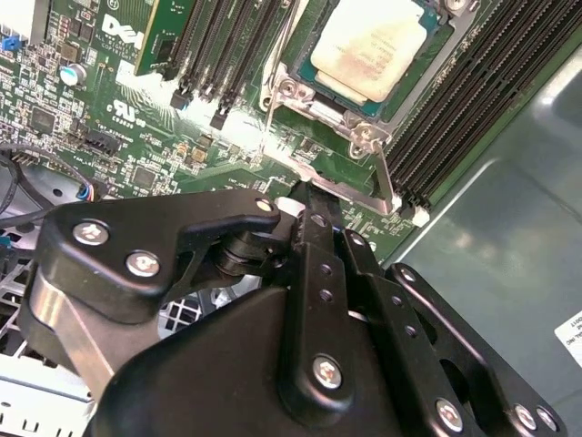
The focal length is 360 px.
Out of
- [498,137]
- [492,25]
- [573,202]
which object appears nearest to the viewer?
[573,202]

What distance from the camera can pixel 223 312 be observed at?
7.4 cm

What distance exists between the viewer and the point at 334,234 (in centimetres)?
13.0

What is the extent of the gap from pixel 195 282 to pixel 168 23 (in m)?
0.111

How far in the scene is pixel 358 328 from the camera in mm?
89

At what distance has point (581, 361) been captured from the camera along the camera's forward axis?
12.1 cm

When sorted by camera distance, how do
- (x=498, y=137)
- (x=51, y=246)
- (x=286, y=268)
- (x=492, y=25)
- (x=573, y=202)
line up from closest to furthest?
1. (x=51, y=246)
2. (x=286, y=268)
3. (x=573, y=202)
4. (x=492, y=25)
5. (x=498, y=137)

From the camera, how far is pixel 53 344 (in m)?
0.075

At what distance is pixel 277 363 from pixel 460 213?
6.75 inches

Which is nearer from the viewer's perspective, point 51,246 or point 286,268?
point 51,246

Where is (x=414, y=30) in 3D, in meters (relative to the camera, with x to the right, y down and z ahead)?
(0.056, -0.084, 0.161)

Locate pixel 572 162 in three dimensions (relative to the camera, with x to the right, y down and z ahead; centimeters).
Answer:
(12.2, -2.3, 15.4)

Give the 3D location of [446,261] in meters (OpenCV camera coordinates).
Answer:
(0.087, 0.025, 0.198)

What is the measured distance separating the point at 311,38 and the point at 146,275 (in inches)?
5.56

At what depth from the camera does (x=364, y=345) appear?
0.083m

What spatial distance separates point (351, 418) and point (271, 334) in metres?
0.021

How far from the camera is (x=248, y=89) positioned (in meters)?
0.183

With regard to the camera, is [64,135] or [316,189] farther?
[64,135]

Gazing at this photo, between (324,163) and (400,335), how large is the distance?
0.138 metres

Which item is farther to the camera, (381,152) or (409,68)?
(381,152)

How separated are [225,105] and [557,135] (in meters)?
0.159

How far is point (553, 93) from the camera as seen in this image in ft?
0.587

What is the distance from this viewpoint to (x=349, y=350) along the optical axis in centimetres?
7.0
